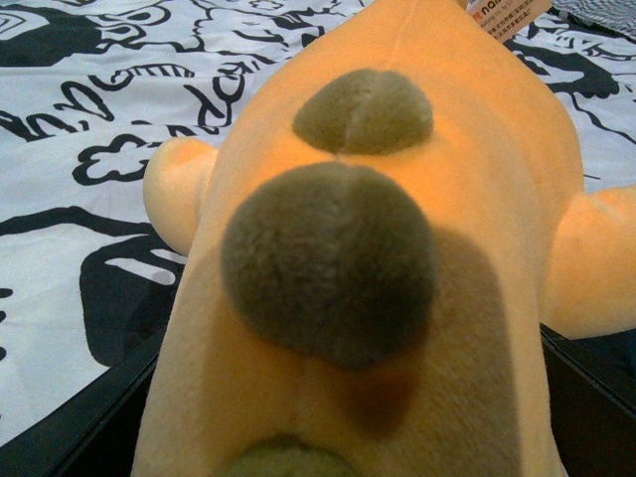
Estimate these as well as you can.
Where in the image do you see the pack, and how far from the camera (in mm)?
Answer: No pack in view, so I can't say.
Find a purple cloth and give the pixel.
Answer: I can't tell, because I don't see any purple cloth.
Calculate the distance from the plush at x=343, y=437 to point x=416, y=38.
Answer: Approx. 102 millimetres
